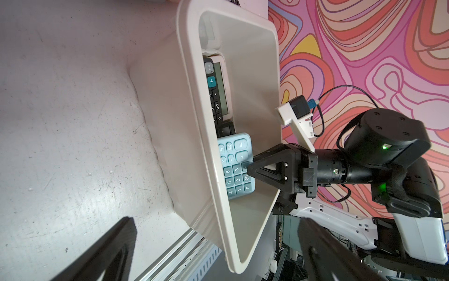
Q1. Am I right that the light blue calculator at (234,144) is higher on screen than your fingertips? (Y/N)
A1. Y

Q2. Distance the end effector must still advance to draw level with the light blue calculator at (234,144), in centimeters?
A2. 15.1 cm

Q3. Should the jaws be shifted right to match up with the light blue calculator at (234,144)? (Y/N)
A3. Y

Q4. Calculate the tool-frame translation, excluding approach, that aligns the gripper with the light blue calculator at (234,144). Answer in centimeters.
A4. right: 1.5 cm, then down: 3.1 cm

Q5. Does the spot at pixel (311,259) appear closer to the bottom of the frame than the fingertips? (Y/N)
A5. Y

